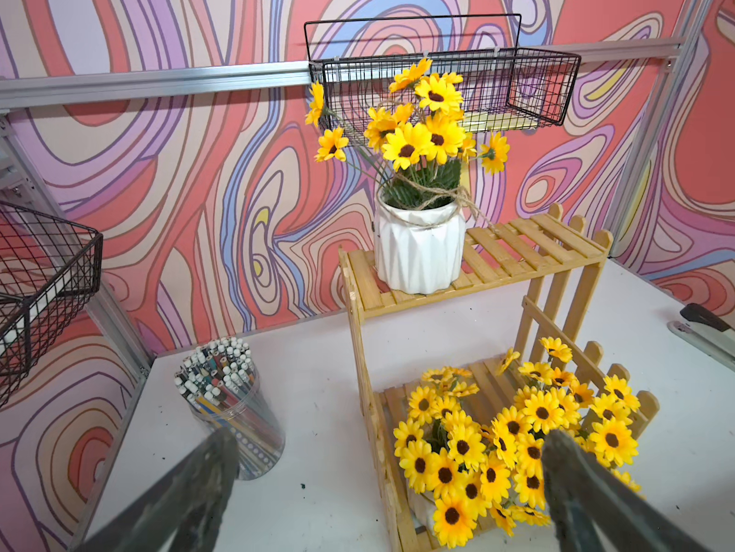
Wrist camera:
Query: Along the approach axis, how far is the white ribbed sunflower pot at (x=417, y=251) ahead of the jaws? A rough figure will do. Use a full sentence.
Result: Along where the gripper points, the separation between its tips and the white ribbed sunflower pot at (x=417, y=251) is 19 centimeters.
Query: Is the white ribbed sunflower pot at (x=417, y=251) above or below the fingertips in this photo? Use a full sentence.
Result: The white ribbed sunflower pot at (x=417, y=251) appears above the fingertips in the photo.
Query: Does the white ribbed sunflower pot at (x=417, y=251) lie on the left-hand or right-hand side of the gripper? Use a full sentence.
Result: The lateral correction needed for the white ribbed sunflower pot at (x=417, y=251) is to the right.
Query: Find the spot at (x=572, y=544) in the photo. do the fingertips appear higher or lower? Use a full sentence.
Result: In the photo, the fingertips appear higher than the spot at (x=572, y=544).
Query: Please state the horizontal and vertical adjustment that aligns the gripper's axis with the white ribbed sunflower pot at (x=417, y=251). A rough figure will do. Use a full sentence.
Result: In the gripper's frame, pointing the fingers straight at the white ribbed sunflower pot at (x=417, y=251) calls for a shift of 3 centimeters right and 2 centimeters down.
